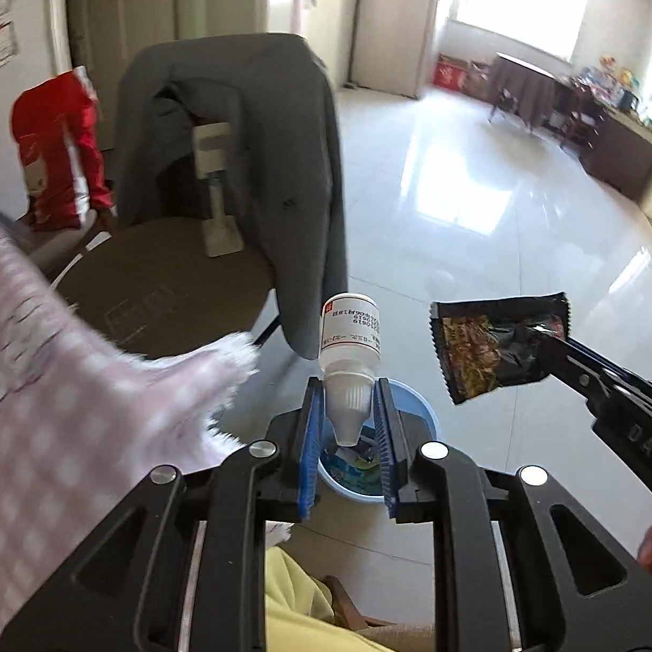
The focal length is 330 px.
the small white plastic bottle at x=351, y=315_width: 2.0 centimetres
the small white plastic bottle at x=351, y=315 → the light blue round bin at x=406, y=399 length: 54.3 centimetres
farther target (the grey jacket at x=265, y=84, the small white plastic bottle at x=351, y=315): the grey jacket
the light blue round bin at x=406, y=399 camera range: 62.6 centimetres
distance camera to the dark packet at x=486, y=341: 16.0 centimetres
